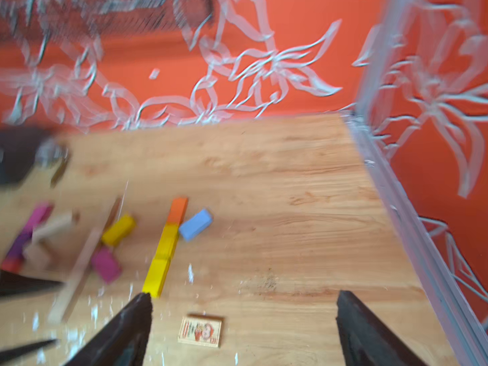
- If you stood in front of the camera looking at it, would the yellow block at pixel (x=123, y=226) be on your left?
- no
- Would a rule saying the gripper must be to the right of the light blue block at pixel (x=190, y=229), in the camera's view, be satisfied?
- yes
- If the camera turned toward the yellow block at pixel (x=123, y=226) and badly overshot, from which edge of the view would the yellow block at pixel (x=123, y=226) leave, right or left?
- right
